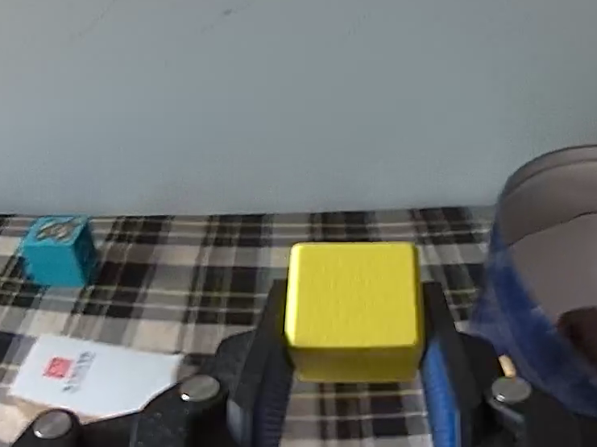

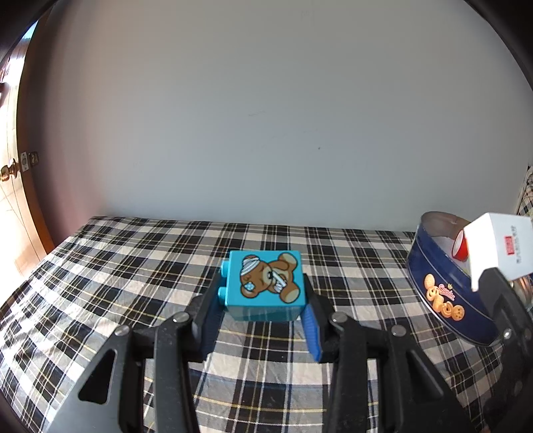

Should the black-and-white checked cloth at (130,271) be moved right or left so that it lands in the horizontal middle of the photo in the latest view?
right
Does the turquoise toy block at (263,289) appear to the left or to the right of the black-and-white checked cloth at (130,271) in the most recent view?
right
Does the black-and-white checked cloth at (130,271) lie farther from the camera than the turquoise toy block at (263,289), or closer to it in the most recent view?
farther
